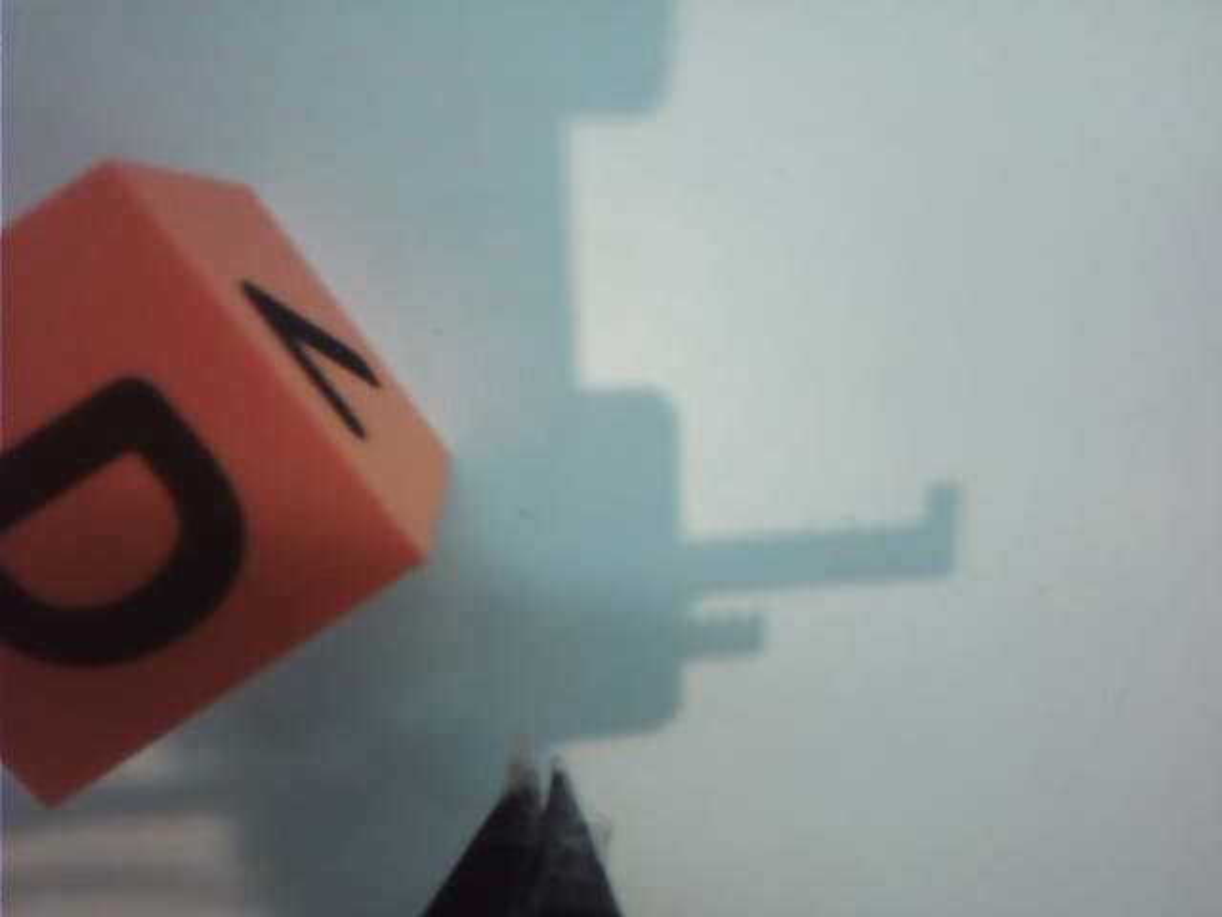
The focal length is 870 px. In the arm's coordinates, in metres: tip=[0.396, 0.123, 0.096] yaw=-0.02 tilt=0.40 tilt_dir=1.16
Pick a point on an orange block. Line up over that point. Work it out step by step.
Orange block: at (222, 472)
Where the gripper would land: (522, 598)
Offset right in the image: about -0.034 m
Offset up in the image: about 0.034 m
Image right, in the arm's axes = (cos(yaw), sin(yaw)) = (cos(-0.02), sin(-0.02)) = (1.000, -0.020)
Image up, in the arm's axes = (-sin(yaw), cos(yaw)) = (0.020, 1.000)
Move = offset right * image right + offset up * image up = -0.034 * (1.000, -0.020) + 0.034 * (0.020, 1.000) = (-0.033, 0.035) m
Target = tip + move = (0.396, 0.123) + (-0.033, 0.035) = (0.363, 0.158) m
Length of the move = sqrt((-0.033)^2 + 0.035^2) = 0.048 m
Lined up before moving (within 0.02 m)? 0.048 >= 0.02, so no
